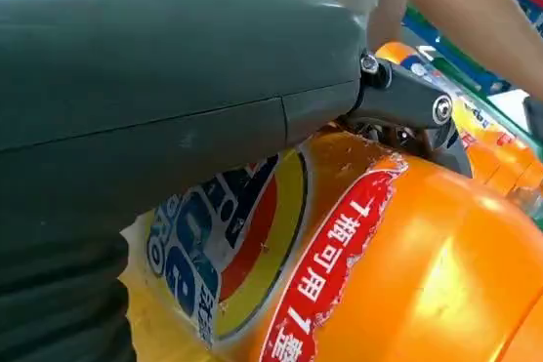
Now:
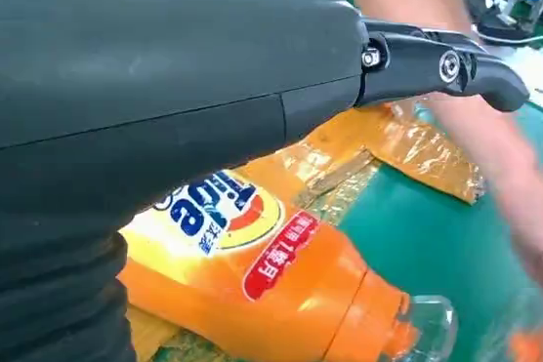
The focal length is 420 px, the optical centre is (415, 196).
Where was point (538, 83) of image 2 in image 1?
out of view
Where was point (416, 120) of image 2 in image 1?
hidden
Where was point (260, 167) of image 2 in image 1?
hidden
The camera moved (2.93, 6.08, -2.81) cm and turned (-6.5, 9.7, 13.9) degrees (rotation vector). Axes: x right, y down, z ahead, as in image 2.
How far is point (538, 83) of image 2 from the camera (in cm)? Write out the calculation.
Same point in image 1: out of view, so can't triangulate
Depth ≈ 86.3 cm
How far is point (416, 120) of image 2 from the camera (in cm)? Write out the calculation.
Same point in image 1: hidden, so can't triangulate
Depth ≈ 49.1 cm
